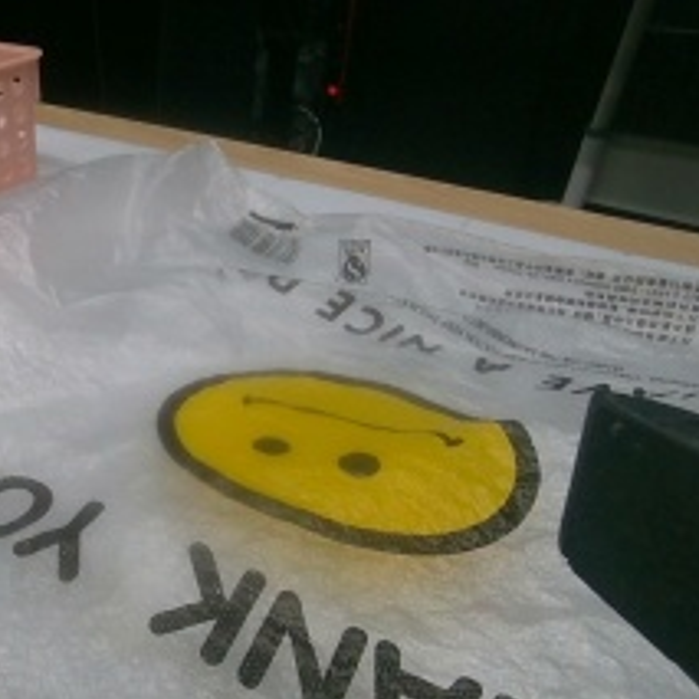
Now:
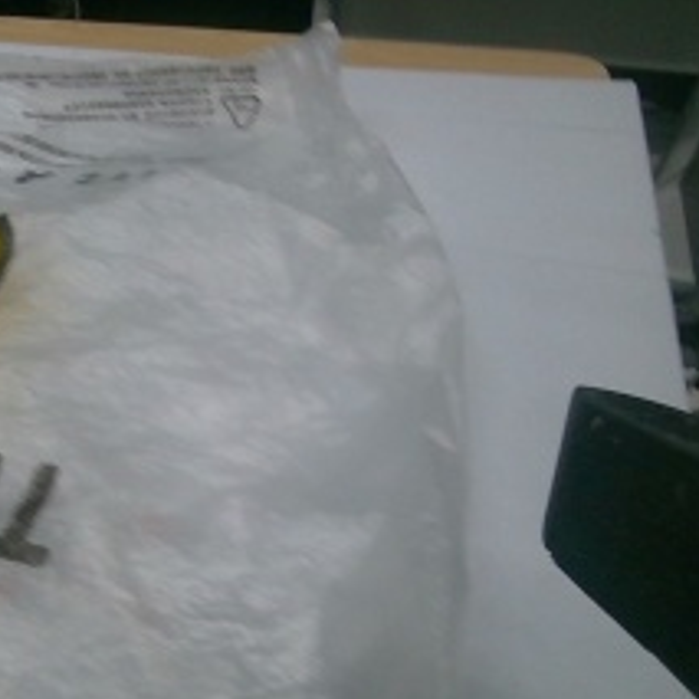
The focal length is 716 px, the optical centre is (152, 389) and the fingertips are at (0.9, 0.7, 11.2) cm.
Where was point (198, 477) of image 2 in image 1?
out of view
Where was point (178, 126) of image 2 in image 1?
[646, 337]
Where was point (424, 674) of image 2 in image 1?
out of view
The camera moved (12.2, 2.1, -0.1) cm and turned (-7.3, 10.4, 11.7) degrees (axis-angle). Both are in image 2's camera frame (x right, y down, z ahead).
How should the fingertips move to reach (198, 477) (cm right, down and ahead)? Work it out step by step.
In image 1: out of view, so can't triangulate
Depth by eye ≈ 17.7 cm
Right of the camera = (x − centre x) × depth ÷ focal length = (198 − 152) × 17.7 ÷ 716 = 1.1 cm
Down from the camera = (y − centre y) × depth ÷ focal length = (477 − 389) × 17.7 ÷ 716 = 2.2 cm
Offset = (right, down, depth) − fingertips = (1.1, 2.2, 17.7) − (0.9, 0.7, 11.2) = (0.2, 1.5, 6.5) cm
Between the fingers? no
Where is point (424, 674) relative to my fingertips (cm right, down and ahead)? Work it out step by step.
In image 1: out of view, so can't triangulate
Depth by eye ≈ 13.8 cm
Right of the camera = (x − centre x) × depth ÷ focal length = (424 − 152) × 13.8 ÷ 716 = 5.2 cm
Down from the camera = (y − centre y) × depth ÷ focal length = (674 − 389) × 13.8 ÷ 716 = 5.5 cm
Offset = (right, down, depth) − fingertips = (5.2, 5.5, 13.8) − (0.9, 0.7, 11.2) = (4.3, 4.8, 2.6) cm
Between the fingers? no
